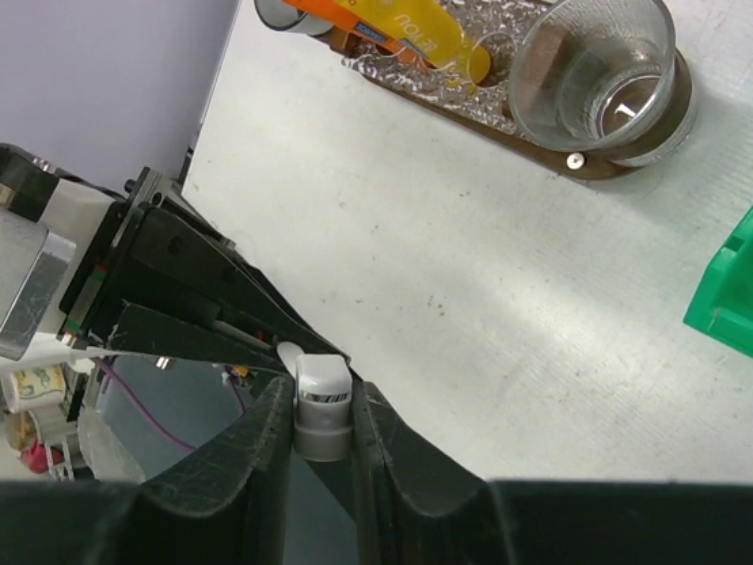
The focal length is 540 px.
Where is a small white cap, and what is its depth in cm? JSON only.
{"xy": [323, 413], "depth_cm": 13.1}
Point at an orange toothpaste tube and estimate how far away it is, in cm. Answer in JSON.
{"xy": [403, 19], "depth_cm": 33.2}
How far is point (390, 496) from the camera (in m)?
0.070
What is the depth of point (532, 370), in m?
0.443
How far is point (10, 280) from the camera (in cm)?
15.8
